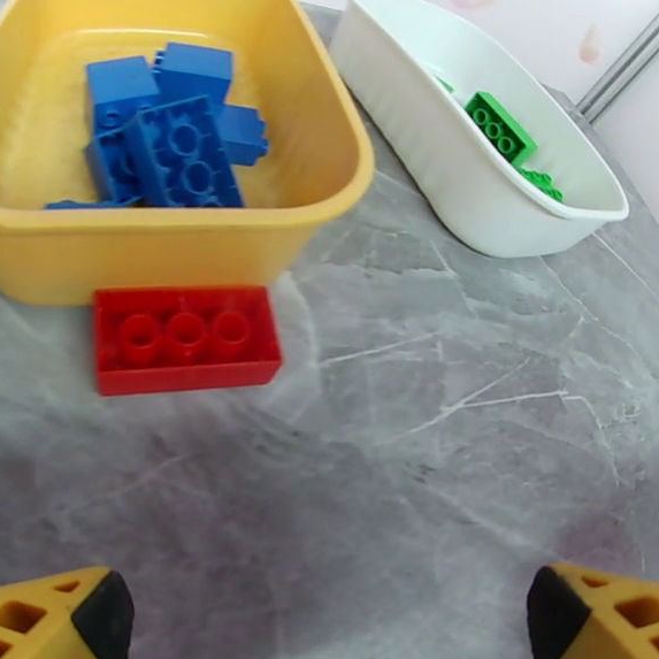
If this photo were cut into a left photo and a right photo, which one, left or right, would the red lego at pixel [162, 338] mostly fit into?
left
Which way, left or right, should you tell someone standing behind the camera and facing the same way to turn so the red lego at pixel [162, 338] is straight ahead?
left
